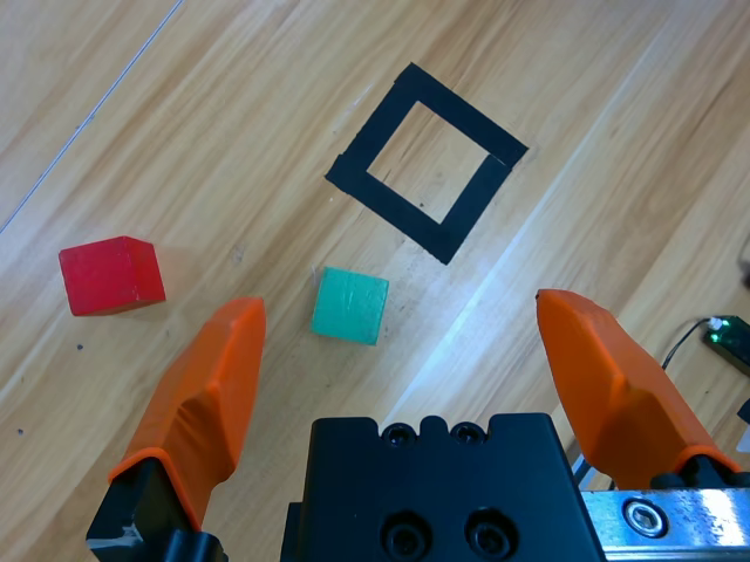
Is pulling the red cube at x=110, y=275 to the left in the photo a way to move it away from the teal-green cube at x=349, y=305? -> yes
Would moving the teal-green cube at x=349, y=305 leftward in the camera view bring it horizontally closer to the red cube at x=110, y=275? -> yes
